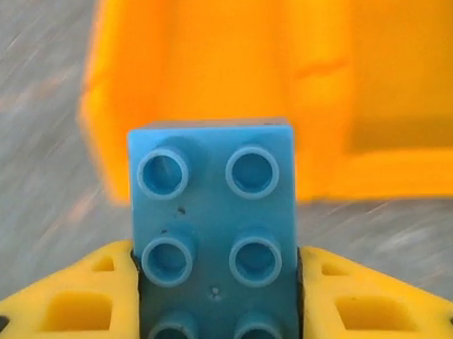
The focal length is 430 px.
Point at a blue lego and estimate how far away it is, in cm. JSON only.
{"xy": [212, 183], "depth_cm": 7.9}
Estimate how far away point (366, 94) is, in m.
0.28
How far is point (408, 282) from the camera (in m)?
0.24
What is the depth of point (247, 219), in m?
0.08
